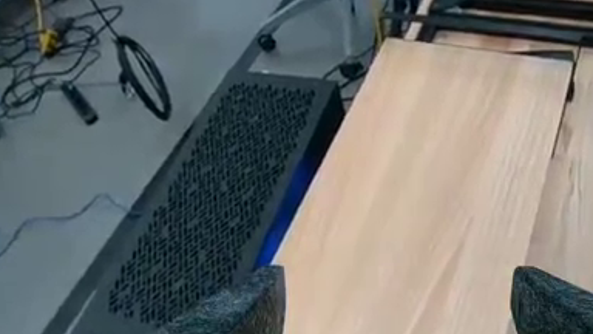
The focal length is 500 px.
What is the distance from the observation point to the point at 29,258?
1645 millimetres

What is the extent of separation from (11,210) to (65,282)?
405 millimetres

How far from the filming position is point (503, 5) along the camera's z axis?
0.735 metres

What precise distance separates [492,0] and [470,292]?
1.775ft

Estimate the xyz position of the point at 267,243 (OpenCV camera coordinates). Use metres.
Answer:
(-0.043, 0.123, 0.802)

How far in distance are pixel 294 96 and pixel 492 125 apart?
56.1 cm

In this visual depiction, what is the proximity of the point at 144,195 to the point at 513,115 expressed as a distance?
1421 mm

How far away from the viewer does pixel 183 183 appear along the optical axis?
91.1 centimetres

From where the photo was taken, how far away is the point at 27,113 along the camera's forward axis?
6.878 ft

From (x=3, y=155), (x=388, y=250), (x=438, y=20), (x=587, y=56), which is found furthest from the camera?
(x=3, y=155)

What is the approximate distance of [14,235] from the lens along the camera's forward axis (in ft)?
5.639

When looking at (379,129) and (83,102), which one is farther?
(83,102)

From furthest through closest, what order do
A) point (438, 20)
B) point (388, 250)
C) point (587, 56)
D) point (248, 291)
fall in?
point (438, 20)
point (587, 56)
point (388, 250)
point (248, 291)

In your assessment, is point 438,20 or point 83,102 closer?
point 438,20

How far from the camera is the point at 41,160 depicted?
6.271 feet

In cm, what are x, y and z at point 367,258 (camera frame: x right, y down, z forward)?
(5.8, 7.5, 40.2)

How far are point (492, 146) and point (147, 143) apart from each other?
5.102ft

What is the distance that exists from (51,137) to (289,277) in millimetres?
1809

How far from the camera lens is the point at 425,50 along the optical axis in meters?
0.530

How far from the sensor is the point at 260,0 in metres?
2.206

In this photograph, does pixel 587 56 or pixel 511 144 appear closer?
pixel 511 144

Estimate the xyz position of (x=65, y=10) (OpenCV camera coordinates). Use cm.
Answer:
(-105.2, -71.8, 250.2)

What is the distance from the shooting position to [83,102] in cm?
199.5
